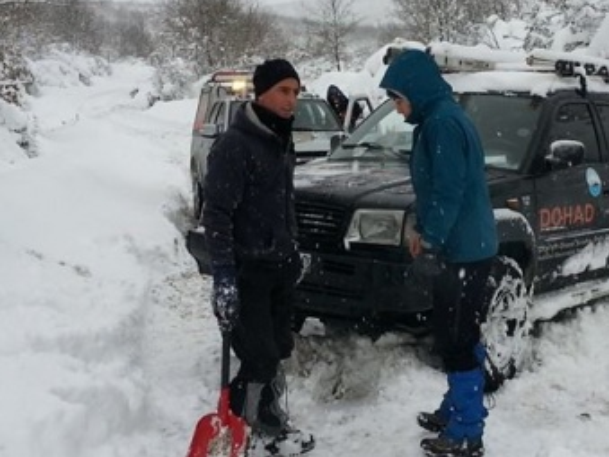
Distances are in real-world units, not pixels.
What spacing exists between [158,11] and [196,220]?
5698 cm

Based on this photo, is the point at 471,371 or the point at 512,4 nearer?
the point at 471,371

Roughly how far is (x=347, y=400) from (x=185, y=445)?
3.45 ft

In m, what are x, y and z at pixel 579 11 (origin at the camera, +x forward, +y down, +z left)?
(12.45, -3.55, -4.48)

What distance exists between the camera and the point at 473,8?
3464 cm

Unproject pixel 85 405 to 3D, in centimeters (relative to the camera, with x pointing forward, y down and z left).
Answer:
(437, 92, 113)

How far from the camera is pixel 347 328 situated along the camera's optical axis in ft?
16.4

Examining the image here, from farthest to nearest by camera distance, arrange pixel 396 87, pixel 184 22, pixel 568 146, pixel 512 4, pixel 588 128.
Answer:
1. pixel 184 22
2. pixel 512 4
3. pixel 588 128
4. pixel 568 146
5. pixel 396 87

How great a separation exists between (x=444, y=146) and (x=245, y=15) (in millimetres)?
49200

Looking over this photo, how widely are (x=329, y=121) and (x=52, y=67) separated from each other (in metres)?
48.7

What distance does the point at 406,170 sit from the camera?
18.0ft

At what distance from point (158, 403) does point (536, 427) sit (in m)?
2.31

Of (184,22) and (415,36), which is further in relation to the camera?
(184,22)

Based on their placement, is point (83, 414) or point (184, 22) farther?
point (184, 22)

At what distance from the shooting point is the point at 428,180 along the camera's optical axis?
13.5ft

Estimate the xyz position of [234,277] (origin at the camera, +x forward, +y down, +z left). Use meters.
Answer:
(4.02, 0.24, 0.34)

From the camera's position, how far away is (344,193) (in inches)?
195

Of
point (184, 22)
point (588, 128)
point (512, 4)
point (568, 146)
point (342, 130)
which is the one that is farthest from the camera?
point (184, 22)

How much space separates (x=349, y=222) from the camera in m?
4.83

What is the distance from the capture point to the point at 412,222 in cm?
466

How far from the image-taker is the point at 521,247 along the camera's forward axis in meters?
5.11

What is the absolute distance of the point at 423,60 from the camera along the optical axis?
13.5 feet

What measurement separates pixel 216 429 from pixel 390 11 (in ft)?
156
